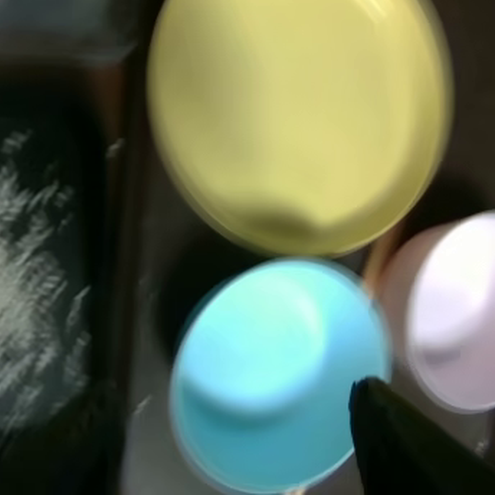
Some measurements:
(1) So is the light blue bowl @ 285,338 left of the fingers, or right of them? Use a full sentence.
Solution: To center on the light blue bowl @ 285,338, the arm must translate right.
(2) how far is the round yellow plate @ 298,82 off the gripper line vertically in the hand cam
Use a full sentence.
Solution: In the tool frame, the up-or-down offset from the tool line to the round yellow plate @ 298,82 is 32 millimeters up.
(3) How far should the end effector advance along its axis to be level with the round yellow plate @ 298,82? Use a full sentence.
Solution: Looking down the gripper's axis, the fingertips are behind the round yellow plate @ 298,82 by 219 millimeters.
(4) Sideways move to line up with the round yellow plate @ 298,82, please. Use a full sentence.
Solution: Measured left/right from the fingertips, the round yellow plate @ 298,82 sits 38 millimeters right.
